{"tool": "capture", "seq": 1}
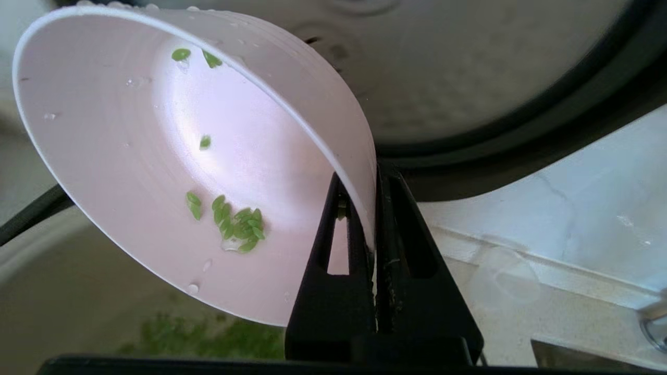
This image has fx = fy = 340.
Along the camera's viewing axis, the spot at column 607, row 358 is 462 mm out.
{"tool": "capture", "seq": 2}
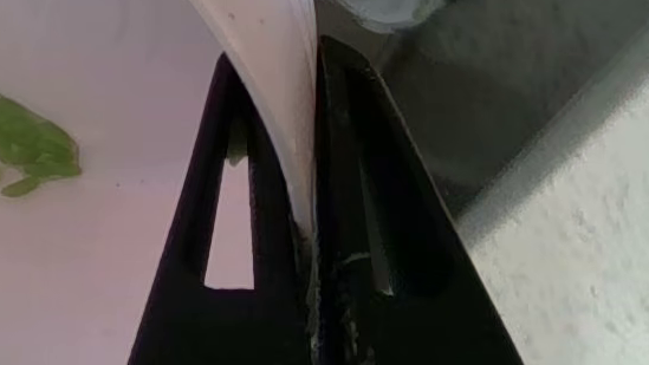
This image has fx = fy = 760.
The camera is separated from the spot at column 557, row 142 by 247 mm.
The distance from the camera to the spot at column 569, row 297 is 280 mm.
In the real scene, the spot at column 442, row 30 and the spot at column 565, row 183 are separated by 187 mm, point to point.
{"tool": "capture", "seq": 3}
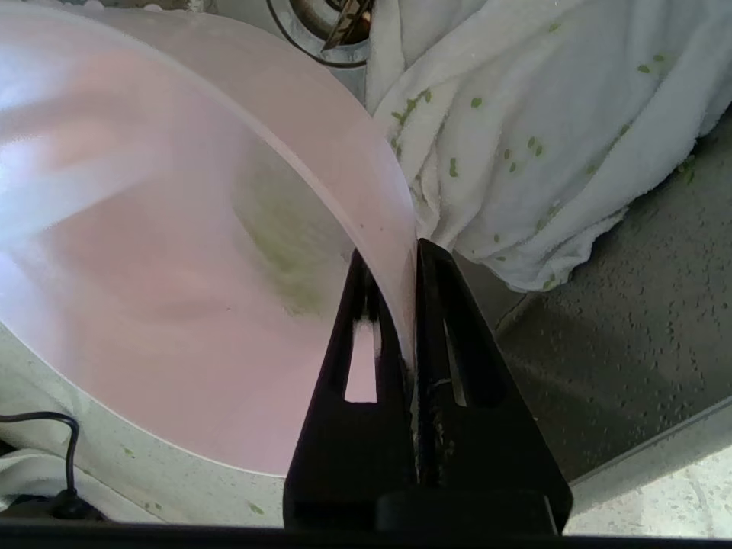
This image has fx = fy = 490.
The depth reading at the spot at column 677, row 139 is 299 mm.
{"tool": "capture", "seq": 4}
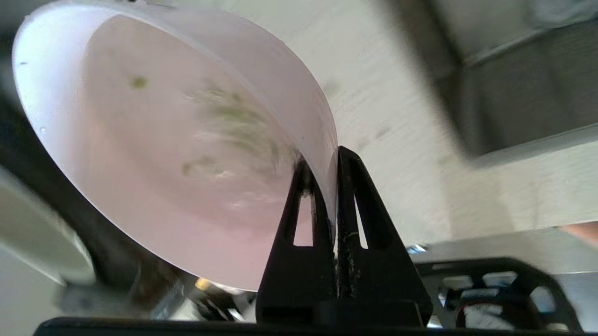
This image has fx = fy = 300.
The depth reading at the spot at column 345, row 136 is 336 mm.
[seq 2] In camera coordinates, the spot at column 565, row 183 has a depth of 249 mm.
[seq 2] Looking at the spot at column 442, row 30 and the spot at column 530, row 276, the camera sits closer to the spot at column 530, row 276.
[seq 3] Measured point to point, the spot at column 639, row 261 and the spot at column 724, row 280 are 79 mm apart.
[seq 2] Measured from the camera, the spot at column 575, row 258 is 268 mm away.
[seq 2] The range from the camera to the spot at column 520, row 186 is 260 mm.
